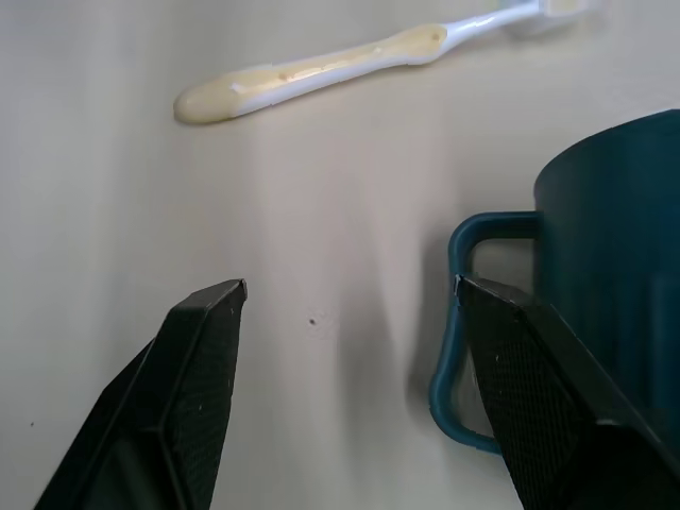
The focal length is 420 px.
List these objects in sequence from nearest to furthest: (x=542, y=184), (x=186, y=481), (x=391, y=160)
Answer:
(x=186, y=481) → (x=542, y=184) → (x=391, y=160)

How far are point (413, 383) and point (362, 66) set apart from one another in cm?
13.2

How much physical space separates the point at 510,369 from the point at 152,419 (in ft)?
0.192

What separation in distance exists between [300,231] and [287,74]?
0.069 metres

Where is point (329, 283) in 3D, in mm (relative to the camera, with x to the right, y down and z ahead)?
(-1, 11, 158)

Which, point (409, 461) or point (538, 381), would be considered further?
point (409, 461)

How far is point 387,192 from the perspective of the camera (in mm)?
170

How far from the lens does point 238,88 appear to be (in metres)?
0.176

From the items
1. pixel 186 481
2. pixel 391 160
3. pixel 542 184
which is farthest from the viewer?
pixel 391 160

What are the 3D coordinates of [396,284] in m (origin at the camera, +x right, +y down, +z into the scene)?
(0.023, 0.011, 0.156)

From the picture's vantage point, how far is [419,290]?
6.07 inches

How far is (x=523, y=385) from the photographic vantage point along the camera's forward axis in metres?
0.069

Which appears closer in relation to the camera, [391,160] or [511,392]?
[511,392]

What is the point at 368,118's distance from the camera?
0.182 meters

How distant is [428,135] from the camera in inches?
6.99

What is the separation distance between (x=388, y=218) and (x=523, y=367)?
0.336 ft

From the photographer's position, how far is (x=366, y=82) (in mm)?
187

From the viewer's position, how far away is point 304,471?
0.441 feet

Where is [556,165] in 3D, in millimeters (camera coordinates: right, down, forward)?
(63, -25, 117)

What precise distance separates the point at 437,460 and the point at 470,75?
0.157 meters

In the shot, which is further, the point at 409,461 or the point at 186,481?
the point at 409,461

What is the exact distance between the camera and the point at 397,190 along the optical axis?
0.170 m

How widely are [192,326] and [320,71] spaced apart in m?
0.143
